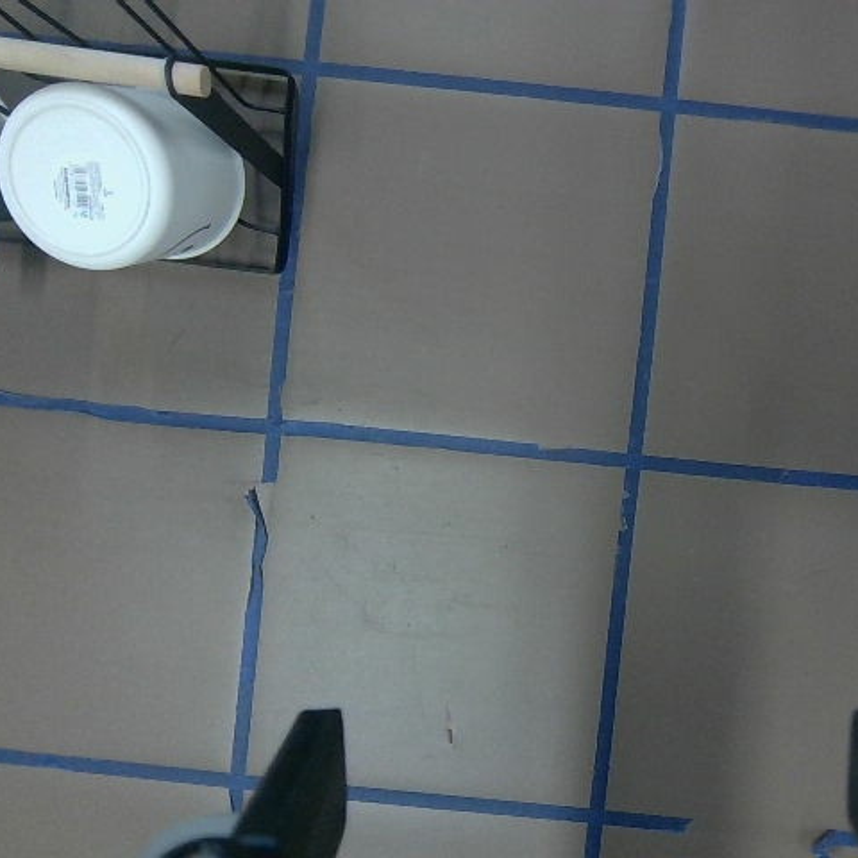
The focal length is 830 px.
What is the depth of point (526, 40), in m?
0.56
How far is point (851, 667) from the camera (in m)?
0.56
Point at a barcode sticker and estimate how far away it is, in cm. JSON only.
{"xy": [79, 188], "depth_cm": 39.8}
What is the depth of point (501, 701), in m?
0.56
